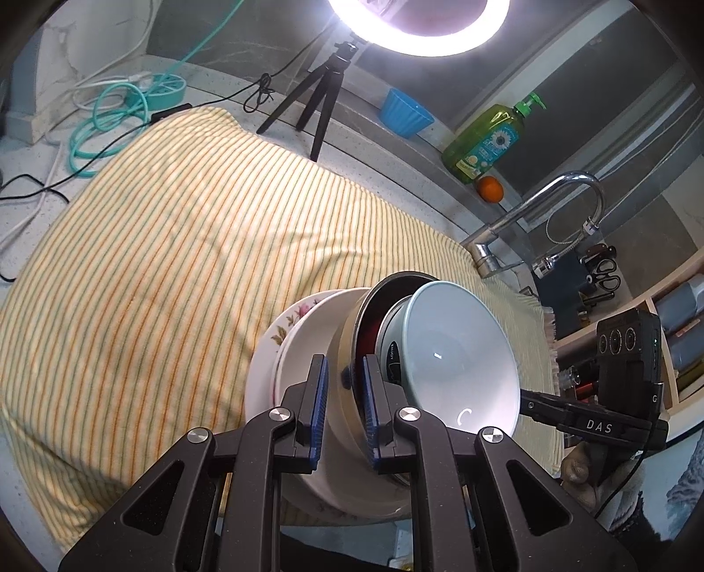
[request] Is the camera more than 10 centimeters away from the spot at (228, 277)?
[reply] Yes
[request] Say which is nearer to the lens: the spot at (445, 402) or the spot at (337, 77).
[reply] The spot at (445, 402)
[request] Okay, how far behind the spot at (215, 149) does the spot at (415, 96) sit (centimetres)?
[reply] 22 centimeters
[request] Looking at this photo, is the spot at (379, 456) or the spot at (204, 91) farther from where the picture was taken?
[reply] The spot at (204, 91)
[request] Give me the direct distance from the spot at (228, 277) to the spot at (379, 456). Report lengths in centimetres.
[reply] 19 centimeters
